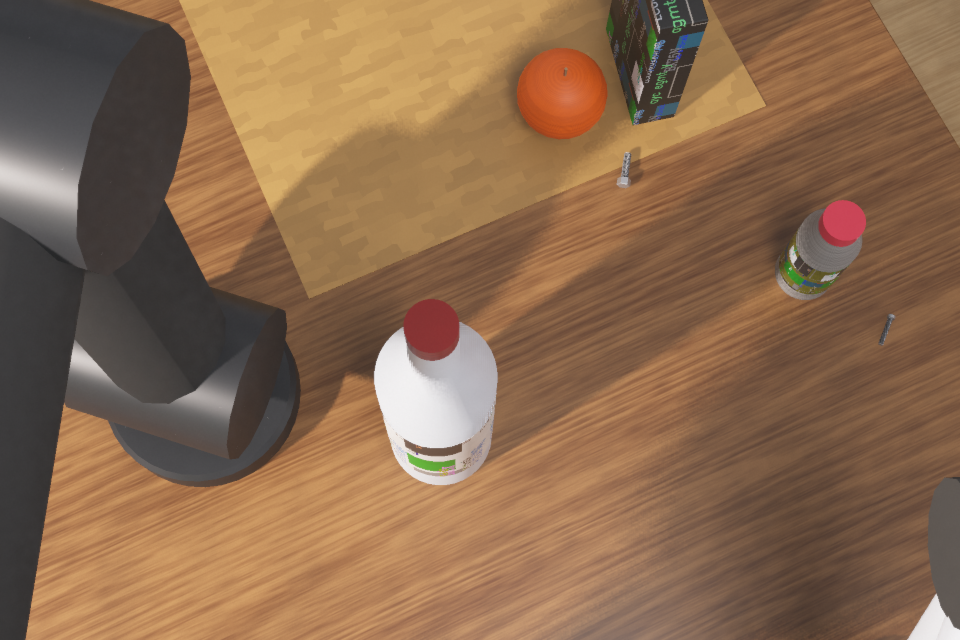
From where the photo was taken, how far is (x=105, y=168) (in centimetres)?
52.2

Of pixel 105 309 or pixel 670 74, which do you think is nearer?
pixel 105 309

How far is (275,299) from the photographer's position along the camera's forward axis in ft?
3.377

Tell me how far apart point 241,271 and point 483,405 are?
30.5 cm

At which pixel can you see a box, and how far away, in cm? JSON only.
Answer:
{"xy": [654, 52], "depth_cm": 95.1}

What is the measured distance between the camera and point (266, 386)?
0.924 metres

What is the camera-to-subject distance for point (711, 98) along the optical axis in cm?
107.9

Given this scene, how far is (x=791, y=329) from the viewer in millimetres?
1027

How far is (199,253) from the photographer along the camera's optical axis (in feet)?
3.409

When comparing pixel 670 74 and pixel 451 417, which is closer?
pixel 451 417

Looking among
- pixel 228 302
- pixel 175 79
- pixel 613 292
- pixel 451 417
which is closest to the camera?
pixel 175 79

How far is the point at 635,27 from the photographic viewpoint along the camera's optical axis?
3.247 feet

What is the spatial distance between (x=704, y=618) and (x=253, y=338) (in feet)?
1.266

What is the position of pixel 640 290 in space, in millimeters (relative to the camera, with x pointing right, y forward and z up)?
(124, 1035, 23)

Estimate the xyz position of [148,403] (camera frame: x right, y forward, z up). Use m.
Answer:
(-0.213, 0.856, -0.054)

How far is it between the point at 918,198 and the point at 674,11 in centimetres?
27.9

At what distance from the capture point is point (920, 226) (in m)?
1.052

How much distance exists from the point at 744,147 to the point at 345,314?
13.59 inches
